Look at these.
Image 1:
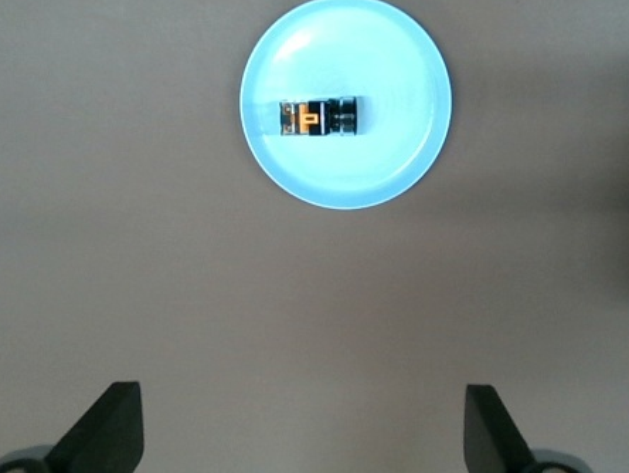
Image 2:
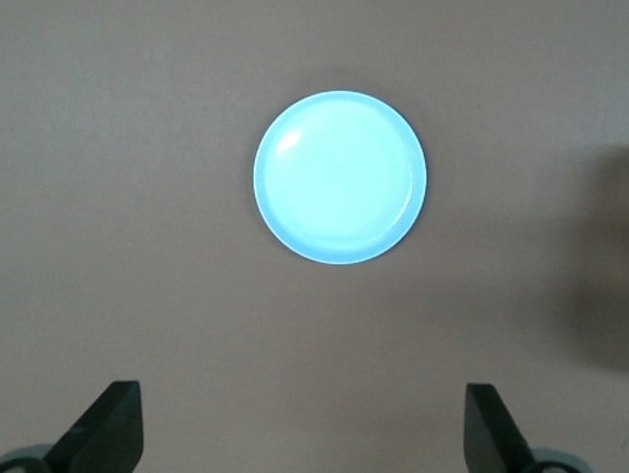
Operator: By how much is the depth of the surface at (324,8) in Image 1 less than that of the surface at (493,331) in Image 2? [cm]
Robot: 16.3 centimetres.
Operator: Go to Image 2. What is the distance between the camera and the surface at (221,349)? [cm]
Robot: 63.7 centimetres.
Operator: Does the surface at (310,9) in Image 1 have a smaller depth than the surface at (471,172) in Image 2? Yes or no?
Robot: Yes.
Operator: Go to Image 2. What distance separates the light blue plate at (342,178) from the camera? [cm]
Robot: 60.0 centimetres.
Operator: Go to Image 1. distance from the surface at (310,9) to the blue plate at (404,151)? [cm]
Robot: 14.9 centimetres.
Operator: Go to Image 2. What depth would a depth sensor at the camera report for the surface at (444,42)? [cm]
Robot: 58.0 centimetres.
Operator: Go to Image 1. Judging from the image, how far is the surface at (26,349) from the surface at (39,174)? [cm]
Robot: 19.7 centimetres.
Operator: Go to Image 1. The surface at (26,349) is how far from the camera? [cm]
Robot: 60.8 centimetres.
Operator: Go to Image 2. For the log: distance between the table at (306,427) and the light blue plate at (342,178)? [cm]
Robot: 29.0 centimetres.
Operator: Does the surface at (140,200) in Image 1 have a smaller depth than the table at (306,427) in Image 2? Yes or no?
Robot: Yes.
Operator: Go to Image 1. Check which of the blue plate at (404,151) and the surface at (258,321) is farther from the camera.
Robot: The surface at (258,321).
